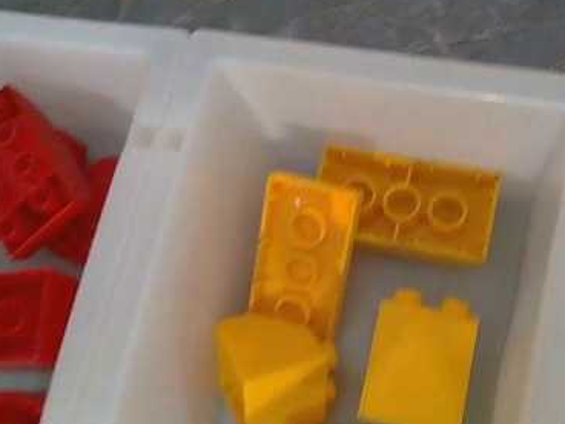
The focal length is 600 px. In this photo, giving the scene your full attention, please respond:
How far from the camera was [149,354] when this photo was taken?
0.169 meters

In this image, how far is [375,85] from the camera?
0.542 feet

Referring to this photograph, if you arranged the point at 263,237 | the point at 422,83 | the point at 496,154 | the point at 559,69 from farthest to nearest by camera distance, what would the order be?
the point at 559,69
the point at 263,237
the point at 496,154
the point at 422,83

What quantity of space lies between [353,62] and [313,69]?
11 mm

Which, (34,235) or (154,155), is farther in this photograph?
(34,235)

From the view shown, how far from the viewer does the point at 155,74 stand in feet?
0.602

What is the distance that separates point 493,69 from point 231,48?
0.244 feet

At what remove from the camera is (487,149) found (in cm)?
18.5

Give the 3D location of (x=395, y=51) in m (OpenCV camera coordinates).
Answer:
(0.048, -0.067, 0.253)

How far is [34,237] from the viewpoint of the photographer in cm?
21.7

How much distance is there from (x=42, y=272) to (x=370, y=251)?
0.382ft

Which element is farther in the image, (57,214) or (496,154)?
(57,214)

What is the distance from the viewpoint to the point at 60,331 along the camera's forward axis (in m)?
0.211

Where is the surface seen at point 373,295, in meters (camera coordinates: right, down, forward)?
(0.035, 0.032, 0.223)

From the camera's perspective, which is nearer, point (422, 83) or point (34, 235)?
point (422, 83)

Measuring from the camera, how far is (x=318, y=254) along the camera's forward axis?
0.204 m

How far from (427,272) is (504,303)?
0.030m

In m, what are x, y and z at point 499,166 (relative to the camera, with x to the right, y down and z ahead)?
(0.073, -0.015, 0.195)

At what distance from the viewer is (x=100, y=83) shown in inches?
8.54

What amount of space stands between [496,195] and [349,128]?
5.5 centimetres

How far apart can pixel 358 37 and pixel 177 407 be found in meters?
0.167

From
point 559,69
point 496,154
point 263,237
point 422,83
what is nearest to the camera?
point 422,83

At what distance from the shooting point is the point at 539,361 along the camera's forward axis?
0.134m
